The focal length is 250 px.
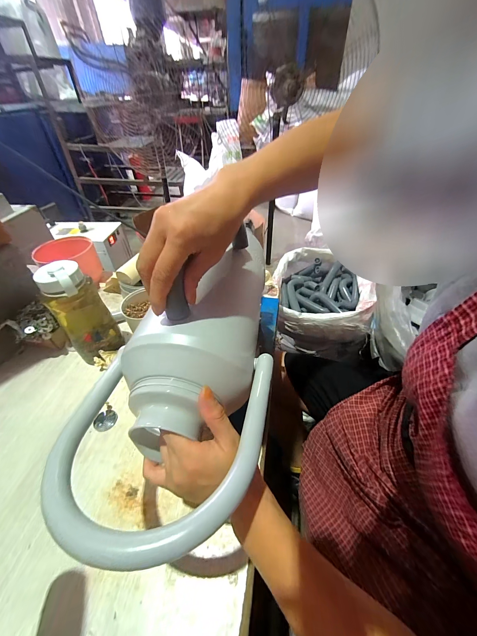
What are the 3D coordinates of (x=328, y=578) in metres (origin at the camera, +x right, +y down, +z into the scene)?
(0.078, 0.226, 0.215)

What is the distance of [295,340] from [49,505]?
2.440 feet

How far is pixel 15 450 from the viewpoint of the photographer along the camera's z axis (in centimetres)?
41.0

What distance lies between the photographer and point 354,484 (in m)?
0.409

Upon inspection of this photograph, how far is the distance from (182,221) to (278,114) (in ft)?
5.137

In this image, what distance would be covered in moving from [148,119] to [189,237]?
5.527ft

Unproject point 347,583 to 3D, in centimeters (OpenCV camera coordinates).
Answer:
(9.8, 24.0, 22.4)

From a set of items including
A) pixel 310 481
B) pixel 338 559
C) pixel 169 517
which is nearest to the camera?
pixel 169 517

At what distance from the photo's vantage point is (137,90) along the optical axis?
123.1 centimetres

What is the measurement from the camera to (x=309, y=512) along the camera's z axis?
46.6cm

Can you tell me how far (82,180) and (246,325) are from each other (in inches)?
108.52

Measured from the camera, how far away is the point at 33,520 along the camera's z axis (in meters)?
0.337

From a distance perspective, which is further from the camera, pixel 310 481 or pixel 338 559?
pixel 310 481

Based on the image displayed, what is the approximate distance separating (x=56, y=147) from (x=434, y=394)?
2939 mm

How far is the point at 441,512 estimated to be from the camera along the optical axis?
22.2 cm

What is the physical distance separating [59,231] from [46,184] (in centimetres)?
89.7

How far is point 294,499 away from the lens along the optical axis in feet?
3.156

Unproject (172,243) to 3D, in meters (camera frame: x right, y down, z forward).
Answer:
(-0.055, -0.063, 0.208)

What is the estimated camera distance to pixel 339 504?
43.5 centimetres

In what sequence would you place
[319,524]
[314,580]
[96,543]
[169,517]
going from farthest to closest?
[319,524], [169,517], [314,580], [96,543]

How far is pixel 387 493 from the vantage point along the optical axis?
37.5cm

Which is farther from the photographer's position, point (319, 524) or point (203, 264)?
point (319, 524)

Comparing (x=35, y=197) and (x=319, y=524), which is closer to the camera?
(x=319, y=524)
